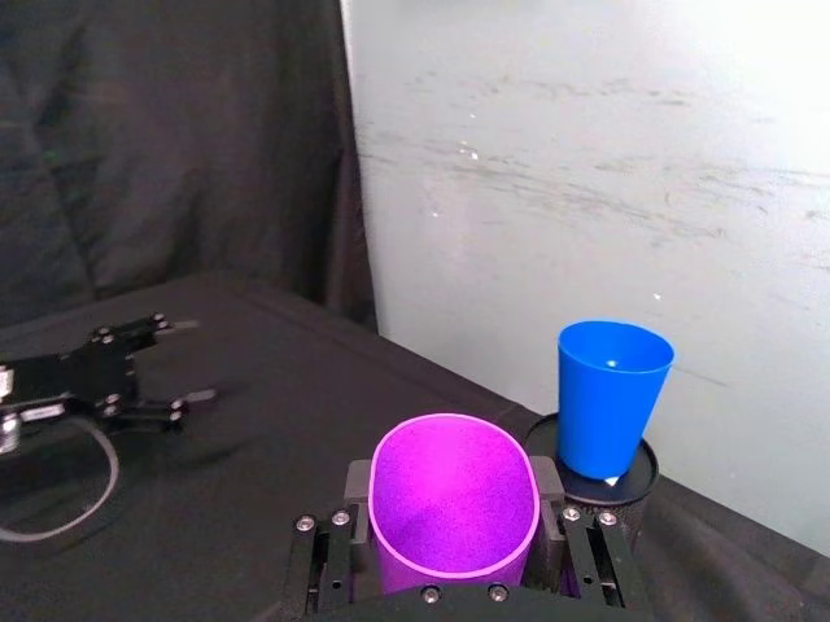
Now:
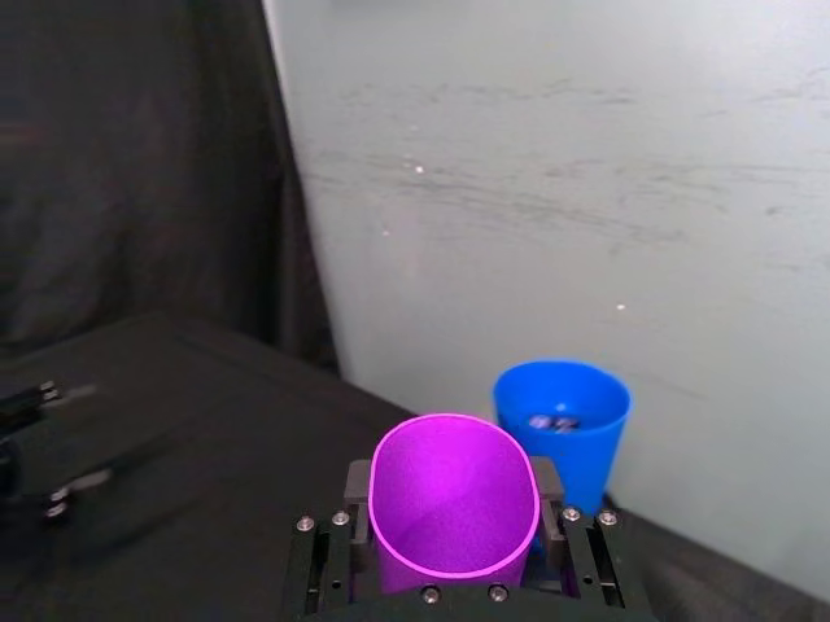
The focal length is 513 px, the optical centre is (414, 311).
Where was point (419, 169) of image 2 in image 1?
[474, 155]
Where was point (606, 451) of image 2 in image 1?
[651, 390]
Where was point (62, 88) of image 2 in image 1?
[158, 60]
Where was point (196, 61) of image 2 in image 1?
[274, 41]
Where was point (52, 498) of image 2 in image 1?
[172, 406]
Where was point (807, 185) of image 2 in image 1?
out of view
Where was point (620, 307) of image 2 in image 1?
[657, 297]
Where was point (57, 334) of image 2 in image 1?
[133, 285]
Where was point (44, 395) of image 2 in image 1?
[158, 324]
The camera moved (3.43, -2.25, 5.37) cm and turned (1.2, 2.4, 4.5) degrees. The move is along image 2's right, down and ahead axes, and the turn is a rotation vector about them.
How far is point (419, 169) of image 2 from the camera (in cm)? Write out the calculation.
Same point in image 1: (474, 155)
Lens distortion: small
With the camera's turn undone = (474, 155) rotated by (-1.2, -2.4, -4.5) degrees = (440, 164)
Disparity in x = 440 - 419 = 21 px
Pixels from centre = 440 - 414 = 26 px
Depth = (focal length * move right - pixels from centre * move ahead) / disparity = (513 * 3.43 - 26 * 5.37) / 21 = (1759.59 - 139.62) / 21 = 1619.97 / 21 = 77.1 cm
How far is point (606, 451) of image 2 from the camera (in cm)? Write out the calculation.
Same point in image 1: (651, 390)
Lens distortion: small
With the camera's turn undone = (651, 390) rotated by (-1.2, -2.4, -4.5) degrees = (632, 382)
Disparity in y = 382 - 451 = -69 px
Pixels from centre = 382 - 311 = 71 px
Depth = (focal length * move down - pixels from centre * move ahead) / disparity = (513 * (-2.25) - 71 * 5.37) / (-69) = (-1154.25 - 381.27) / (-69) = -1535.52 / (-69) = 22.3 cm
